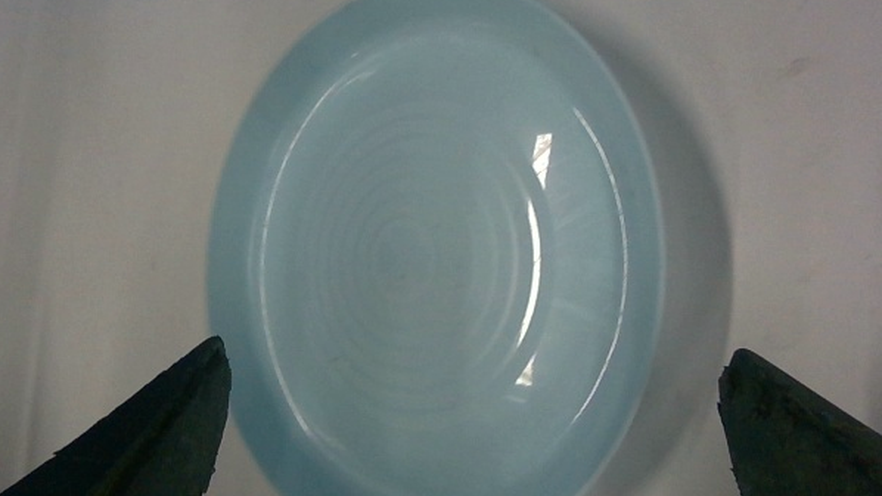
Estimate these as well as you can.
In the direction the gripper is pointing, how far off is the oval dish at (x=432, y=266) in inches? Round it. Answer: 4in.
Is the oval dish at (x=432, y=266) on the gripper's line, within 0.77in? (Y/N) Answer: N.
